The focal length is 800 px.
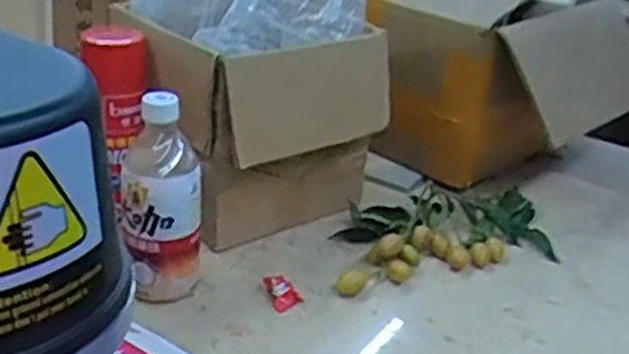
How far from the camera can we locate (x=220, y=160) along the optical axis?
753mm

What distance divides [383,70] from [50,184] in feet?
2.121

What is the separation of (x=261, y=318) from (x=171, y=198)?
0.137 m

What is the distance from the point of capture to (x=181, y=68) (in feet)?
2.478

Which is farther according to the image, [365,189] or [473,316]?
[365,189]

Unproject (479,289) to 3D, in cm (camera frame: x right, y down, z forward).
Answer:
(15.9, 10.9, 77.6)

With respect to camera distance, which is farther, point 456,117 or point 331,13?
point 456,117

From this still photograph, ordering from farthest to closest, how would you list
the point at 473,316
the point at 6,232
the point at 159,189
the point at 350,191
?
1. the point at 350,191
2. the point at 473,316
3. the point at 159,189
4. the point at 6,232

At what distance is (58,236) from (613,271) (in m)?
0.757

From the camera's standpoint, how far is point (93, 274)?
197mm

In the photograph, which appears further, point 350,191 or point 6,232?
point 350,191

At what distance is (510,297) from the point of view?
2.525ft

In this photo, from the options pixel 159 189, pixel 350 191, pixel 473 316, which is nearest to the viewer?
pixel 159 189

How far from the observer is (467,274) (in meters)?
0.797

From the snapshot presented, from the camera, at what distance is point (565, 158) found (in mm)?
1079

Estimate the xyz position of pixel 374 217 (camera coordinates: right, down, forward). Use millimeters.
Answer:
(64, 43, 850)

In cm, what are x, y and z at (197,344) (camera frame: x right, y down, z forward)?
(-9.9, 14.1, 67.1)

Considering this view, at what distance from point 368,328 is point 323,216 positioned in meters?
0.194

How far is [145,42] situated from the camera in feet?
2.592

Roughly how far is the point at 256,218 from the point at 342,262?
9.9 cm

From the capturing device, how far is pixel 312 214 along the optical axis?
2.880 feet

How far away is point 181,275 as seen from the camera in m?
0.709

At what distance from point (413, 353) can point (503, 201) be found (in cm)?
26.1
